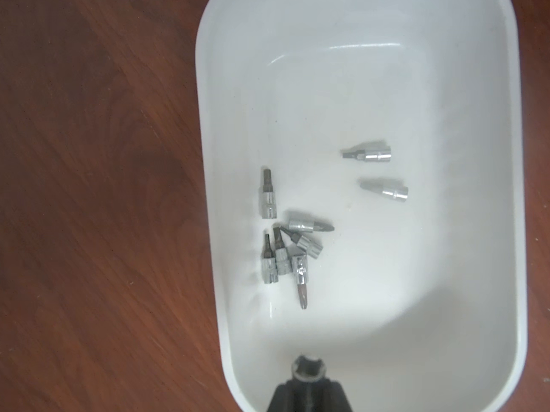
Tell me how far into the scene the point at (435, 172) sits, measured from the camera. 7.9 inches
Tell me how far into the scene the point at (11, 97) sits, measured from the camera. 10.4 inches
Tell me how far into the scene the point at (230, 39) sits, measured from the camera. 7.3 inches
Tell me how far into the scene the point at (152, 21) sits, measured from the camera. 9.7 inches
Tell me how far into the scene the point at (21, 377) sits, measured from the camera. 10.2 inches
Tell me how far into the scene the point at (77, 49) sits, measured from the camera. 10.1 inches
